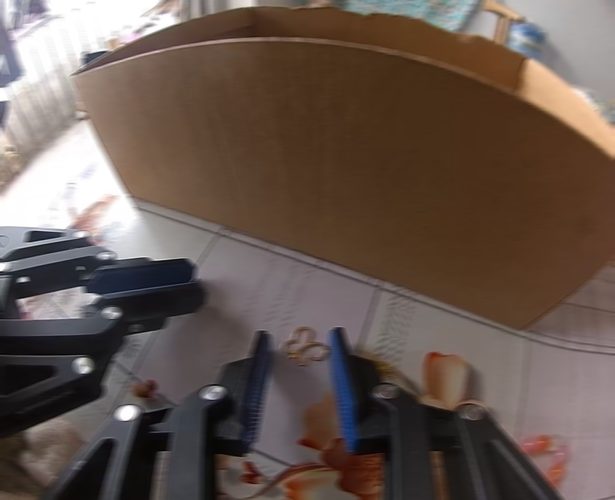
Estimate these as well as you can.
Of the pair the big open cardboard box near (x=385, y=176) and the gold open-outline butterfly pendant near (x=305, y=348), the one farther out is the gold open-outline butterfly pendant.
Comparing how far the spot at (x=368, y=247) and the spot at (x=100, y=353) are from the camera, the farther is the spot at (x=368, y=247).
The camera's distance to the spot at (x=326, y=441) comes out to 111 mm.
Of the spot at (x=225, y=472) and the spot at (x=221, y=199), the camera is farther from the spot at (x=221, y=199).
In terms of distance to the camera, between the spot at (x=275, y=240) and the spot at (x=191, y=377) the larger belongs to the spot at (x=275, y=240).
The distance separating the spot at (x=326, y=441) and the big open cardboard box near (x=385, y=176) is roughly 121 mm.
